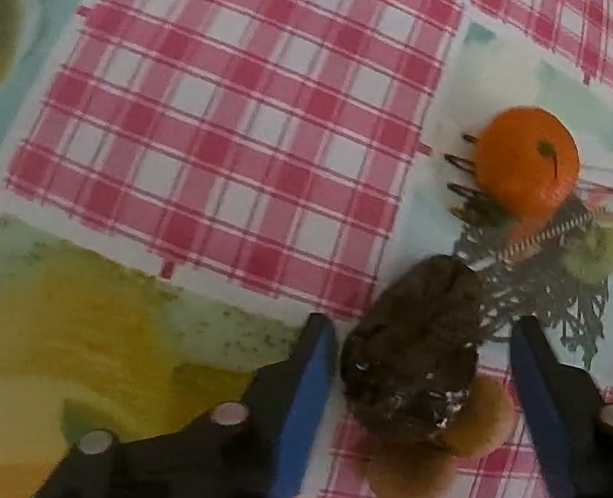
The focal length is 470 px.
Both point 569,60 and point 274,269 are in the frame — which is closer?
point 274,269

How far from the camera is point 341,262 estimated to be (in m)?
0.14

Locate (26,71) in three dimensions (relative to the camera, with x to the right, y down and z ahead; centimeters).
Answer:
(-9.6, -5.3, 12.7)

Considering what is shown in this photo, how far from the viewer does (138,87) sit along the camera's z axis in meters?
0.13

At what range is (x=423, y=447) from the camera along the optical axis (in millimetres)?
128

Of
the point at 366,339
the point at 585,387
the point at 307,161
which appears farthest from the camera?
the point at 307,161

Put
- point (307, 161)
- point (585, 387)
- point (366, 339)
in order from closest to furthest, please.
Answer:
point (585, 387)
point (366, 339)
point (307, 161)

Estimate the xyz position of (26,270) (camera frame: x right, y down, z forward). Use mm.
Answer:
(-86, 9, 124)

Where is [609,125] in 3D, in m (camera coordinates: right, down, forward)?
(0.127, -0.052, 0.163)

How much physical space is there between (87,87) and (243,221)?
0.07 meters

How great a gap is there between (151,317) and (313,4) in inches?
4.44

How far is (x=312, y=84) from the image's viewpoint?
144 mm

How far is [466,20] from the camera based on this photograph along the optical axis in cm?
15.3

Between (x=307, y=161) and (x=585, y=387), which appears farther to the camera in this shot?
(x=307, y=161)

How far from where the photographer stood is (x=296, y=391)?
0.09m

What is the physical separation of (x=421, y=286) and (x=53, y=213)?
0.11 m

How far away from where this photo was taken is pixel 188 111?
136 mm

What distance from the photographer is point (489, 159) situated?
0.449ft

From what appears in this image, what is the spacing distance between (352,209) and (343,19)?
0.07m

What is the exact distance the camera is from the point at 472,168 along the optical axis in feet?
0.50

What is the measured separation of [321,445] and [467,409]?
0.05m

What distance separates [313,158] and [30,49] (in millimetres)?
106
